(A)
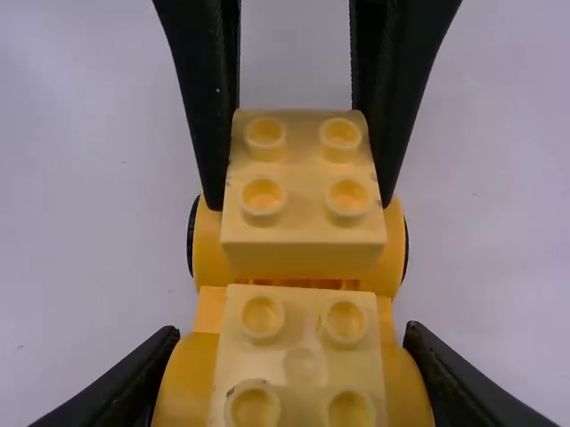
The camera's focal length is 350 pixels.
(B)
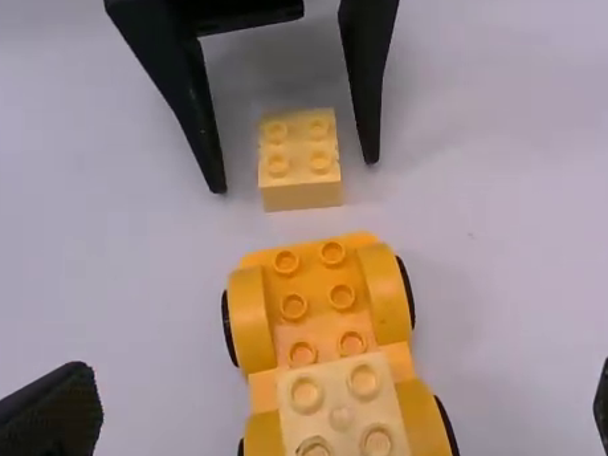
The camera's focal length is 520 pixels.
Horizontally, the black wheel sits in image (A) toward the left.
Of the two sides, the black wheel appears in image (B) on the right.
